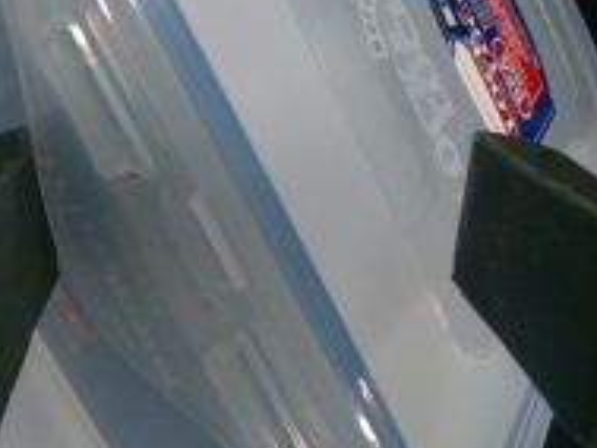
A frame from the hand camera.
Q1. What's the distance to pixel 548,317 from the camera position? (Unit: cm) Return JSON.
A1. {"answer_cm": 9.3}

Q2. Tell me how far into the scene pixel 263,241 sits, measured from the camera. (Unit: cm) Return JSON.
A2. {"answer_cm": 8.1}

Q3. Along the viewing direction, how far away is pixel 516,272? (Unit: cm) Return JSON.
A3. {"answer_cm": 10.0}

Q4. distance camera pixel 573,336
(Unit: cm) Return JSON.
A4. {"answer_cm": 8.8}

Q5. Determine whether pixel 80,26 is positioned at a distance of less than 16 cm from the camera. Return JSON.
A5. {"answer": true}

